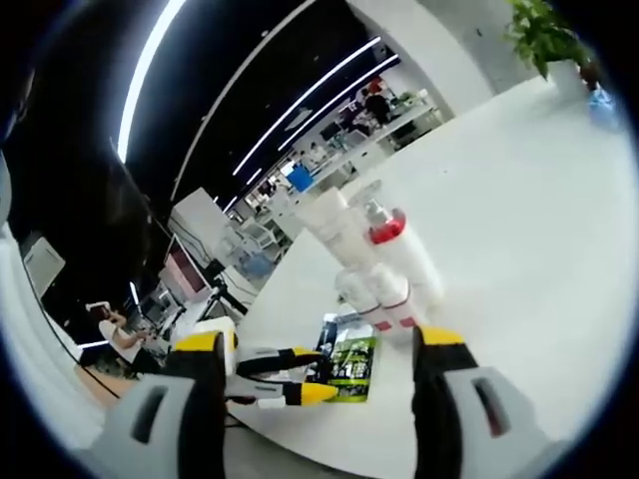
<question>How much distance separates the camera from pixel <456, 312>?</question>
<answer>About 19.0 centimetres.</answer>
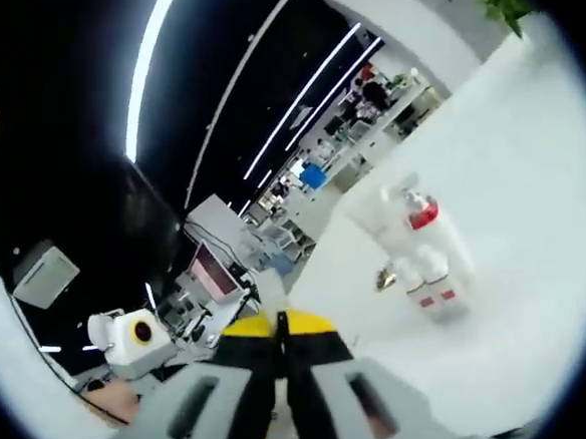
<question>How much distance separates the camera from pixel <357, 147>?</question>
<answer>About 257.7 centimetres.</answer>
